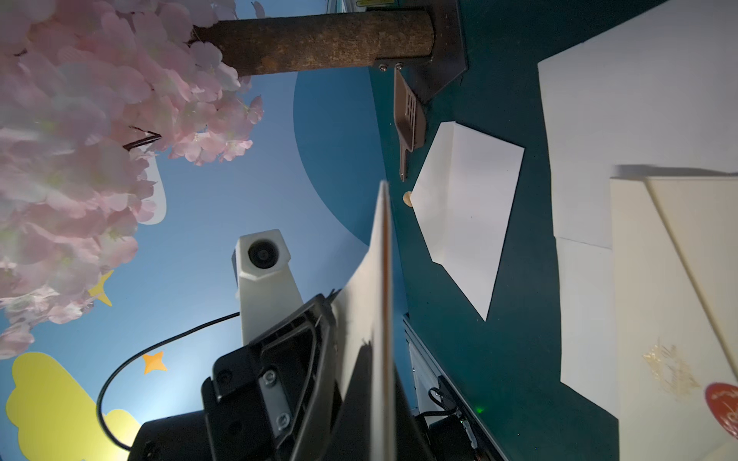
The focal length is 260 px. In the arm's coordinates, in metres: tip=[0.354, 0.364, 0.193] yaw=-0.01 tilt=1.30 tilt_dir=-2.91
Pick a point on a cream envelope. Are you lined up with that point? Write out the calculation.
Cream envelope: pixel (675, 216)
Where the gripper would land if lowered vertically: (707, 255)
Offset right in the picture ~ -0.019 m
Offset up in the picture ~ 0.009 m
Picture right, in the arm's axes = (cos(yaw), sin(yaw)) = (cos(-0.01), sin(-0.01)) = (1.000, -0.010)
Picture up, in the arm's axes = (-sin(yaw), cos(yaw)) = (0.010, 1.000)
Move = offset right * picture right + offset up * picture up = -0.019 * (1.000, -0.010) + 0.009 * (0.010, 1.000) = (-0.019, 0.009) m
Target = tip + move = (0.354, 0.364) + (-0.019, 0.009) = (0.335, 0.373) m
Distance to move = sqrt((-0.019)**2 + 0.009**2) = 0.021 m
Lined up (within 0.02 m)? 0.021 >= 0.02, so no
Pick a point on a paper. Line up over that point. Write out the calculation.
Paper: pixel (467, 178)
Where the gripper would land if lowered vertically: (707, 255)
Offset right in the picture ~ -0.187 m
Offset up in the picture ~ -0.068 m (measured in the arm's xy plane; from this camera angle, the point appears above the landing spot)
Picture right, in the arm's axes = (cos(yaw), sin(yaw)) = (cos(-0.01), sin(-0.01)) = (1.000, -0.010)
Picture up, in the arm's axes = (-sin(yaw), cos(yaw)) = (0.010, 1.000)
Move = offset right * picture right + offset up * picture up = -0.187 * (1.000, -0.010) + (-0.068) * (0.010, 1.000) = (-0.188, -0.066) m
Target = tip + move = (0.354, 0.364) + (-0.188, -0.066) = (0.166, 0.298) m
Distance to move = sqrt((-0.188)**2 + (-0.066)**2) = 0.199 m
Already lined up (within 0.02 m)? 0.199 >= 0.02, so no
